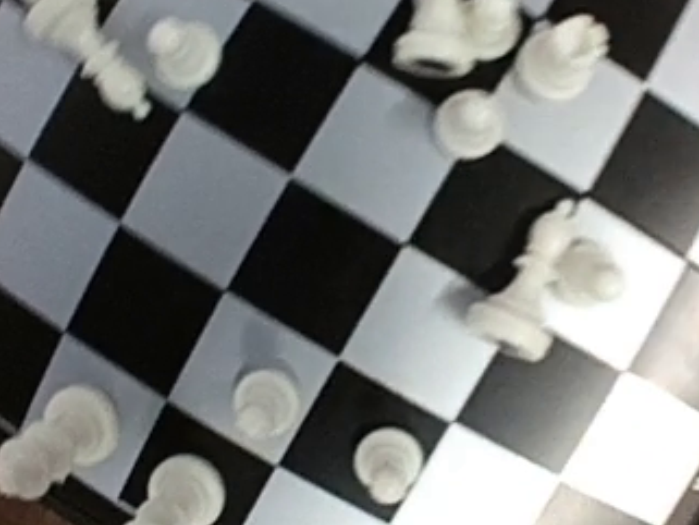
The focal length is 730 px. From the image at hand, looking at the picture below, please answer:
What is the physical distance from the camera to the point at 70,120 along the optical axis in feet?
0.578

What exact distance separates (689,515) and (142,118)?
17.4cm

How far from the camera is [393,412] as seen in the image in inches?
6.89

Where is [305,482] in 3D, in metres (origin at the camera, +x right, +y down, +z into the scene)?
(-0.012, 0.054, 0.177)

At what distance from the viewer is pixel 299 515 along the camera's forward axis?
0.177 metres

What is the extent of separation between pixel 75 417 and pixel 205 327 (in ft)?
0.128

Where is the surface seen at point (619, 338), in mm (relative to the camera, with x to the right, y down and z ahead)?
(66, 19, 171)

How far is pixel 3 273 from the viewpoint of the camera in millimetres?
179

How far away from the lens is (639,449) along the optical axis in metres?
0.172

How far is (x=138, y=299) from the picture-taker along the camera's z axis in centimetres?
17.7

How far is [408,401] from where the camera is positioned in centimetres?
17.5

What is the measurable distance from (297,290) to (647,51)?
0.105m

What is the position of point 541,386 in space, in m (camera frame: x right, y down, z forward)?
(0.046, 0.031, 0.173)

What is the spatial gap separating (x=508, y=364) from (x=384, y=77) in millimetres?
75

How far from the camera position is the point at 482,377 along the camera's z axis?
0.173 meters

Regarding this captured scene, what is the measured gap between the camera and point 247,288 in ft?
0.575

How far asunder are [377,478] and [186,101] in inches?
4.00

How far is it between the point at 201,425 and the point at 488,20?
0.390 ft
